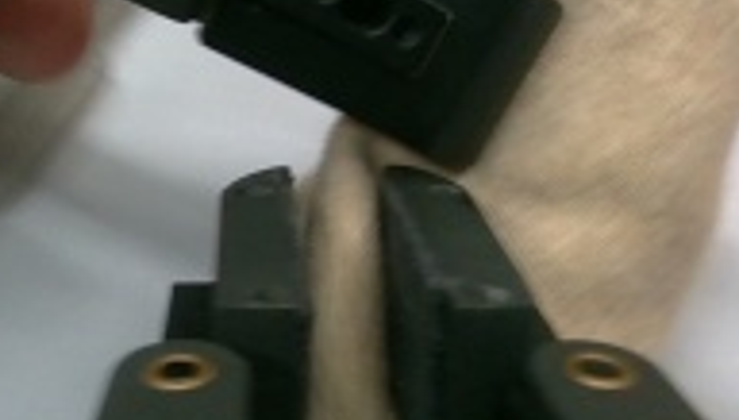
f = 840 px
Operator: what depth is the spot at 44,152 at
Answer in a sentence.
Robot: The spot at 44,152 sits about 16 cm away.
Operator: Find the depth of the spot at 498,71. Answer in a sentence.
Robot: Its depth is about 10 cm.
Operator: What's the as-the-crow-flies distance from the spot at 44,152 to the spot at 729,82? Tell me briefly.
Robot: Somewhere around 12 cm.
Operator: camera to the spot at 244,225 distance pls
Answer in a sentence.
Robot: I'd say 9 cm.
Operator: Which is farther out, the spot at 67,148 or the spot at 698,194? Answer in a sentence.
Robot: I'd go with the spot at 67,148.
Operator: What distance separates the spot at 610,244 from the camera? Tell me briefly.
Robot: Looks like 10 cm.
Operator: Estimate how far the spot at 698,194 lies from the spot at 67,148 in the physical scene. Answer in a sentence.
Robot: It's about 11 cm.
